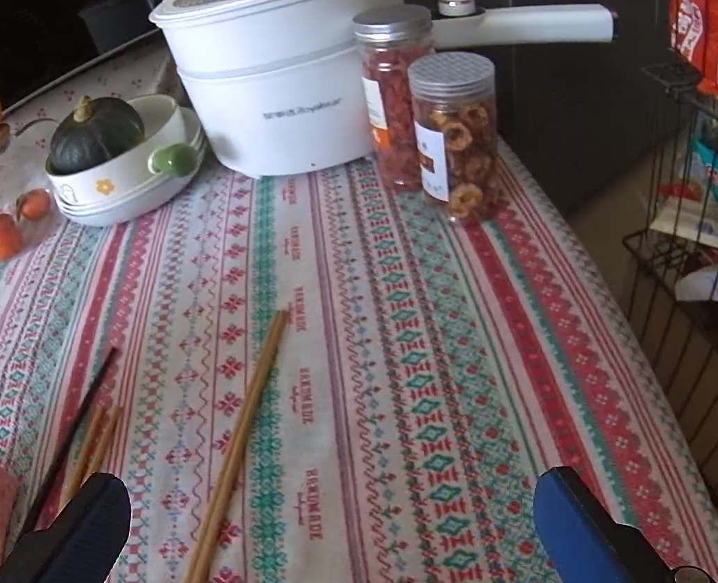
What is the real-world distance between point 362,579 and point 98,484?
0.17 metres

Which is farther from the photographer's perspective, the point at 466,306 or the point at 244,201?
the point at 244,201

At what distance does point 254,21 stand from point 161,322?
242 mm

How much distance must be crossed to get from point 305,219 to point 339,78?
4.82 inches

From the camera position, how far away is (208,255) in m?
0.42

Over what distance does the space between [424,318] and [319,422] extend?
0.317 ft

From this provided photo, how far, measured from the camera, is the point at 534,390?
0.901 ft

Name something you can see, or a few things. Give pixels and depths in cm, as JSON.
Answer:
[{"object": "table", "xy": [403, 342], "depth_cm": 31.9}]

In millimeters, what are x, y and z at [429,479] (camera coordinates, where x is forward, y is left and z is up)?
(250, -37, -97)

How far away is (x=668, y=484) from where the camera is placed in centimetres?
21.1

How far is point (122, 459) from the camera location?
28.6 cm

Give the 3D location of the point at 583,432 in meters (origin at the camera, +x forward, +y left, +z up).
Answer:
(0.246, -0.120, -0.073)

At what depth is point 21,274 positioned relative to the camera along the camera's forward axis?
17.86 inches

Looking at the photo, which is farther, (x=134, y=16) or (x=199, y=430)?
(x=134, y=16)

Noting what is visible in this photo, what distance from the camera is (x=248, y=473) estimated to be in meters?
0.27

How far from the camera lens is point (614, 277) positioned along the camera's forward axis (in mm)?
698

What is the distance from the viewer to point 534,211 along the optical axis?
1.271 ft

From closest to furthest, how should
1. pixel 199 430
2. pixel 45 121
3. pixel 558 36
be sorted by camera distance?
pixel 199 430 → pixel 558 36 → pixel 45 121
